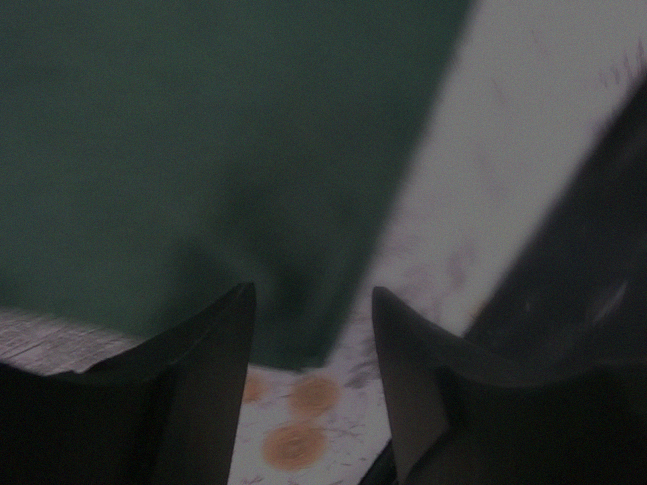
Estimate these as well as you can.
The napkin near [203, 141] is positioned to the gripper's left.
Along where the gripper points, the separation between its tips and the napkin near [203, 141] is 5.7 cm.
